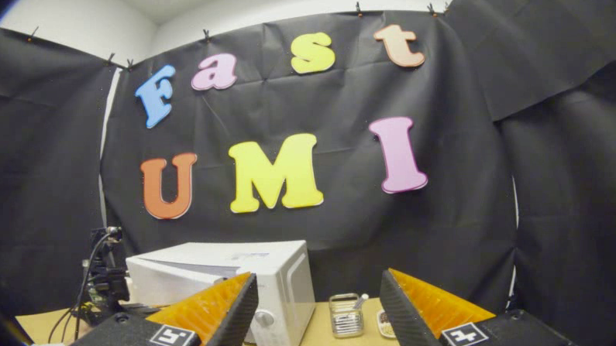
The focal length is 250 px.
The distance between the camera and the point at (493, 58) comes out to 68.9 cm.
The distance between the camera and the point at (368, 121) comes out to 90.8 cm.
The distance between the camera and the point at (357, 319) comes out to 47.6 cm.
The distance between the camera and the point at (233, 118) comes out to 101.3 cm.
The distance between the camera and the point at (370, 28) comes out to 99.7 cm.
